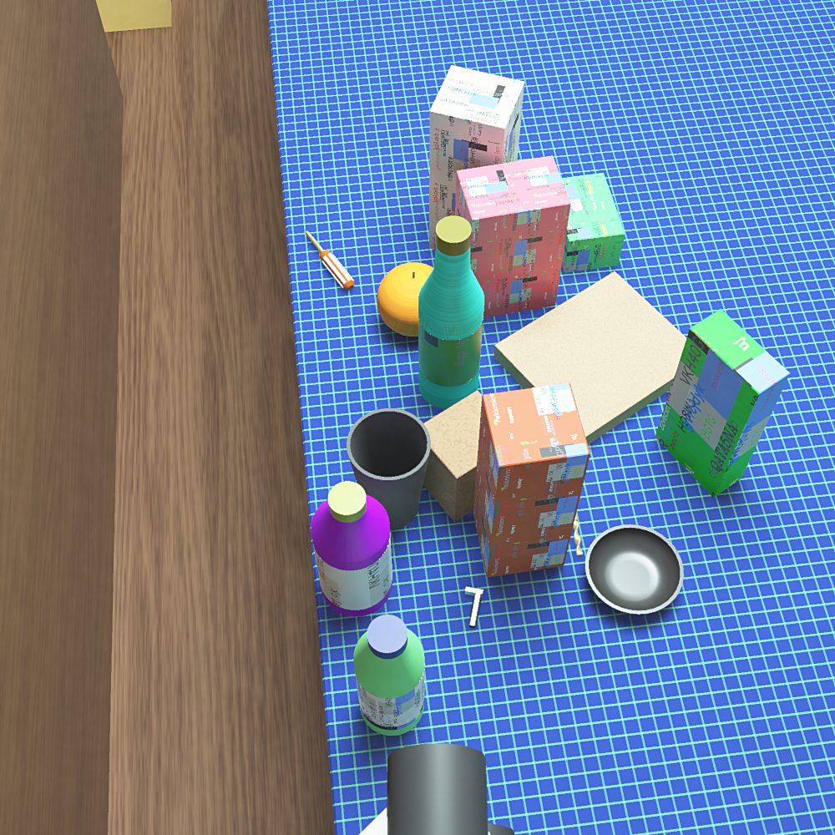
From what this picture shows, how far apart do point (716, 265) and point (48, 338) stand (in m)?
0.914

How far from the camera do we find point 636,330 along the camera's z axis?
1172 millimetres

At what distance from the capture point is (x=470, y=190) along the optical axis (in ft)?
3.594

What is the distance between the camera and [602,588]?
1036 millimetres

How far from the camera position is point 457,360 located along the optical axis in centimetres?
107.8

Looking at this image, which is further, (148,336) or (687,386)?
(148,336)

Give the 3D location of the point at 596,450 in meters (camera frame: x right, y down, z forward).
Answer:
(0.174, 0.032, 1.122)

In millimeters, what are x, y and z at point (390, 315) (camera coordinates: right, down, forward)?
(-27, -102, 1155)

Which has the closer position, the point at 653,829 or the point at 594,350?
the point at 653,829

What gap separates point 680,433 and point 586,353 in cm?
13.2

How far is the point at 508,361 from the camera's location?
115.5 cm

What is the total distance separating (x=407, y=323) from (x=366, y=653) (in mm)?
391

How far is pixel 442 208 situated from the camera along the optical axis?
3.938ft

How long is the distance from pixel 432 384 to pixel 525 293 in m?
0.152

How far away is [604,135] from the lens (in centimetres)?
135.3

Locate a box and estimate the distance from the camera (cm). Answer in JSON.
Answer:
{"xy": [515, 231], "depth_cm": 110.4}

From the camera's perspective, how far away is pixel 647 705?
0.985 metres

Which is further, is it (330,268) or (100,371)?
(100,371)
